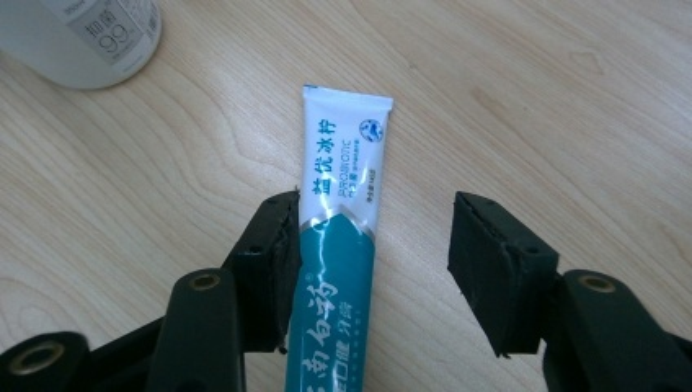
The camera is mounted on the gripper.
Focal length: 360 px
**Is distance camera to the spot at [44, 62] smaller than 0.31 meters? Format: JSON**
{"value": true}

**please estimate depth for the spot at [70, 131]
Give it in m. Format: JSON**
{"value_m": 0.179}

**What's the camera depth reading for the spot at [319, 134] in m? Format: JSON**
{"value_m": 0.168}

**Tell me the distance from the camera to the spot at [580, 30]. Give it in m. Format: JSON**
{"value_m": 0.202}

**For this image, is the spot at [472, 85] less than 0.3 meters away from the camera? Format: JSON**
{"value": true}

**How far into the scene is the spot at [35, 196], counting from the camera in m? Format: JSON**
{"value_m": 0.171}

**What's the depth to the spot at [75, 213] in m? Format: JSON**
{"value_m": 0.170}

